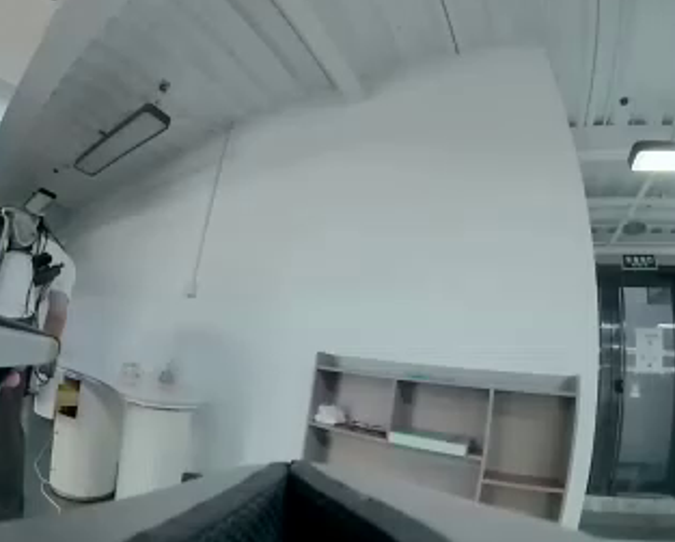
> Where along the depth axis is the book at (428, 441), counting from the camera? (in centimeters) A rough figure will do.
88 centimeters
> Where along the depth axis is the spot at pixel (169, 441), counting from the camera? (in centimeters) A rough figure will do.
108 centimeters
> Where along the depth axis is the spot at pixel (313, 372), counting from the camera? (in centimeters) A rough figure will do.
117 centimeters
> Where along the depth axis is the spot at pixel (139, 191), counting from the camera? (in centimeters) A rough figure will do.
258 centimeters
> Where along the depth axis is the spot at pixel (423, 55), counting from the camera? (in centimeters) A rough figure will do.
158 centimeters
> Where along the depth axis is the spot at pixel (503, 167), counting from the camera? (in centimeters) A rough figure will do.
124 centimeters
